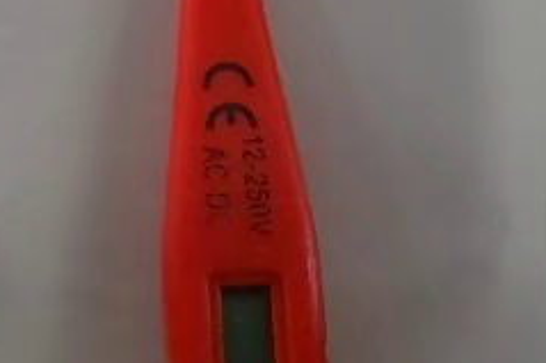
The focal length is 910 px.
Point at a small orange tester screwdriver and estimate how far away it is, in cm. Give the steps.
Location: (247, 334)
Edge pixels: (166, 234), (315, 227)
Size in pixels = √((315 − 166)² + (234 − 227)²) = 149 px
Actual size ≈ 1.6 cm
Depth = focal length × actual size ÷ size in pixels = 910 × 1.6 ÷ 149 = 9.8 cm
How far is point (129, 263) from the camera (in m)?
0.105
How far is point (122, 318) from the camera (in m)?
0.104
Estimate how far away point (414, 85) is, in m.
0.110
